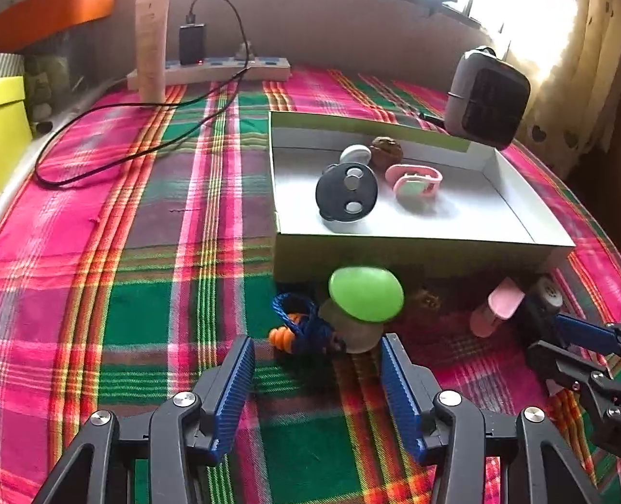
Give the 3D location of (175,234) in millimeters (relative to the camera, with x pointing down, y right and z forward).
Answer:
(-11, -82, 169)

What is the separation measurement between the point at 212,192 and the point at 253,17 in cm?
47.8

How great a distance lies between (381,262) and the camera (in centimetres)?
15.0

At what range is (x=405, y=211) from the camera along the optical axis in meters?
0.213

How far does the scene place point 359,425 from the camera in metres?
0.112

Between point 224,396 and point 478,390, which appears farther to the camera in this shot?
point 478,390

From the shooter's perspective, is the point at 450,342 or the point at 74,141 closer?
the point at 450,342

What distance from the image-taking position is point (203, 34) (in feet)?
1.115

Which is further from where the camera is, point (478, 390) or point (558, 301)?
point (558, 301)

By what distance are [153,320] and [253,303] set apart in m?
0.052

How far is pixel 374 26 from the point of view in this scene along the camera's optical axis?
1.595 ft

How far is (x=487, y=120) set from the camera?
0.317 metres

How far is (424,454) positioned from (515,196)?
27.7 centimetres

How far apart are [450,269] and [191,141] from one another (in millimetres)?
235

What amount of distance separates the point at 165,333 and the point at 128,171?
15.3 centimetres

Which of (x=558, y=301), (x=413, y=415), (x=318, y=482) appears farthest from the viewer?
(x=558, y=301)

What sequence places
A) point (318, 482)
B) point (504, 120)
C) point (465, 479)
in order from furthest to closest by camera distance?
point (504, 120) → point (318, 482) → point (465, 479)

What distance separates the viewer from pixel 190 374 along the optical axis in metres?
0.116

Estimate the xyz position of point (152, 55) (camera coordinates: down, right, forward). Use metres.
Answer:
(-0.230, -0.183, 0.253)

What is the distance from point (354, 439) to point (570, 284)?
0.807 ft

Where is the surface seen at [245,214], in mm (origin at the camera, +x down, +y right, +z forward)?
(-24, -42, 187)

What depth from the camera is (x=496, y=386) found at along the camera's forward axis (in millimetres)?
128

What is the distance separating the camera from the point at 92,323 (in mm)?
121
